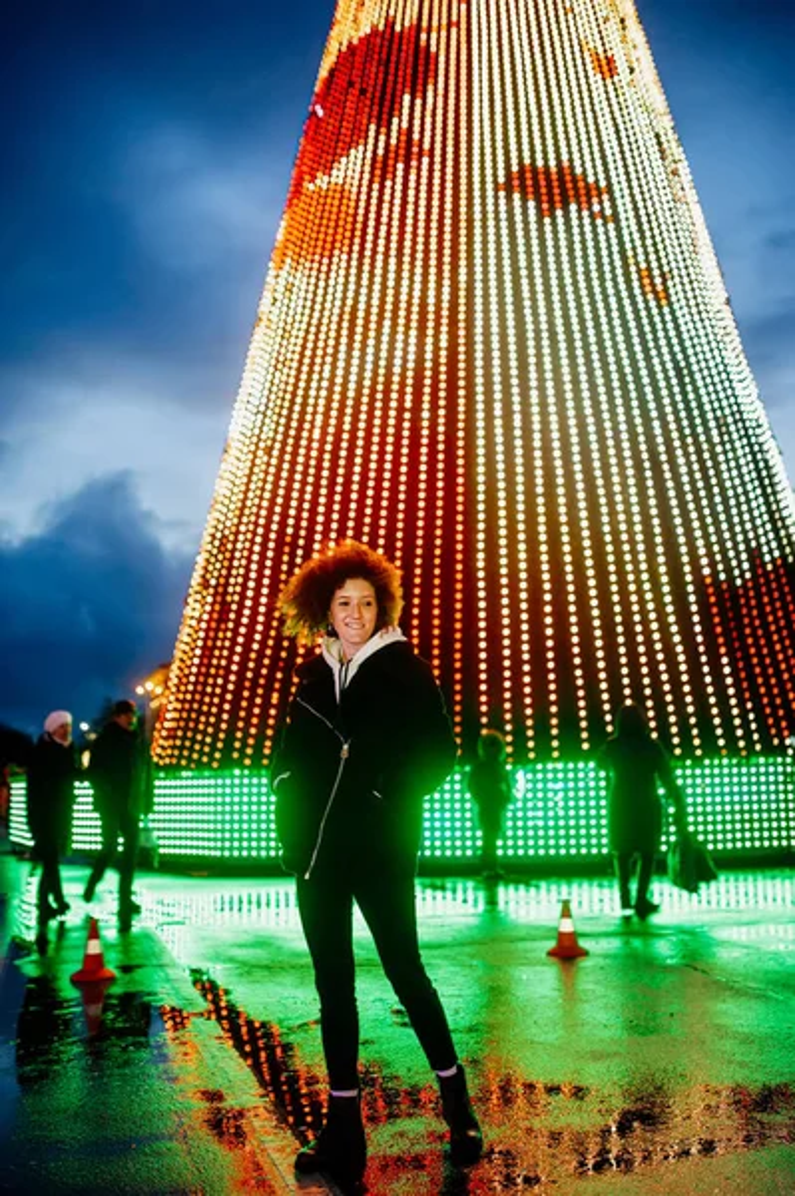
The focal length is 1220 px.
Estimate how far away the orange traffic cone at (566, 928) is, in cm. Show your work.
Edges: (563, 898), (583, 958)
Real span ≈ 40.0 cm
Span in pixels = √((583 − 563)² + (958 − 898)²) = 63 px
Depth = focal length × real span / span in pixels = 1220 × 40.0 / 63 = 774.6 cm
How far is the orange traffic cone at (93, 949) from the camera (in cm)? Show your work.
Edges: (94, 917), (73, 984)
Real span ≈ 40.8 cm
Span in pixels = √((94 − 73)² + (984 − 917)²) = 70 px
Depth = focal length × real span / span in pixels = 1220 × 40.8 / 70 = 711.1 cm
